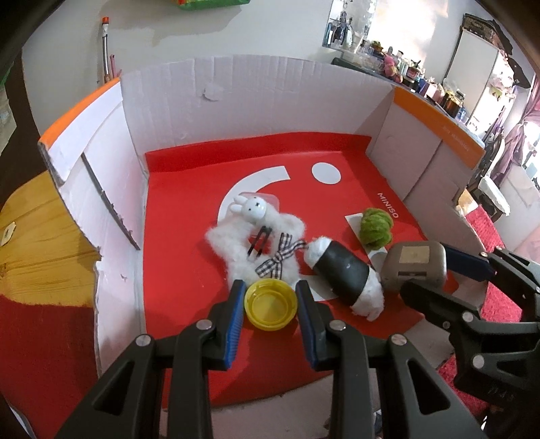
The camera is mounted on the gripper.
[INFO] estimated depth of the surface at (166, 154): 16.5 centimetres
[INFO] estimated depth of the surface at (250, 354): 10.4 centimetres
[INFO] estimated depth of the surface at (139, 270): 12.5 centimetres
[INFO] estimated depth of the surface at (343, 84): 15.5 centimetres
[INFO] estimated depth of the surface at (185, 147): 16.7 centimetres
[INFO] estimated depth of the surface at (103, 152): 8.8 centimetres
